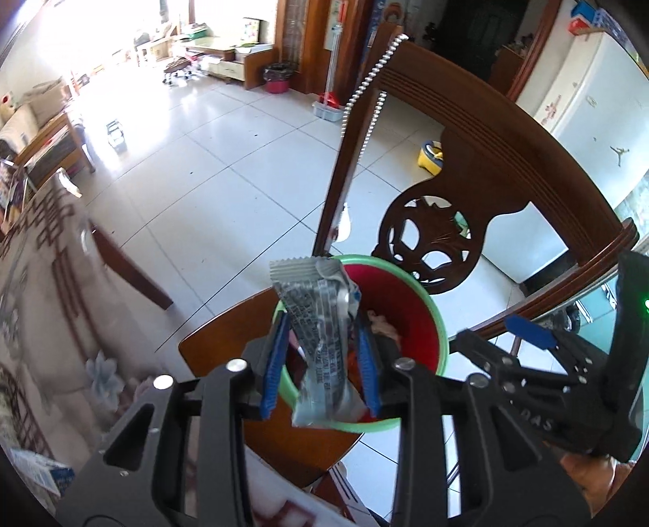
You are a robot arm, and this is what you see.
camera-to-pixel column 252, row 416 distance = 64 millimeters
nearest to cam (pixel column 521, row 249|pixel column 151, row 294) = pixel column 151, row 294
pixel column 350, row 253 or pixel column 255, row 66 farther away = pixel column 255, row 66
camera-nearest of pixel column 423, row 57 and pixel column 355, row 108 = pixel column 423, row 57
